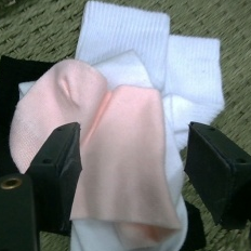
- Estimate the camera's range to the folded pink sock near x=120, y=158.
- Looks like 13.2 cm.
- Work out how far the point at x=179, y=65 is from the camera's viewpoint.
- 19.5 cm from the camera.
- Compared with the point at x=243, y=41, is the point at x=135, y=86 closer to the camera?
- Yes
- What's the as-the-crow-flies distance from the folded pink sock near x=120, y=158 to the point at x=243, y=41?
- That's roughly 17.3 cm.
- I need to know: is the point at x=94, y=110 over 9 cm from the camera?
- Yes
- Say the depth of the point at x=86, y=155.
- I'd say 13.8 cm.
- how far is the point at x=94, y=110 from the point at x=179, y=65 in real life
- Just about 9.3 cm.
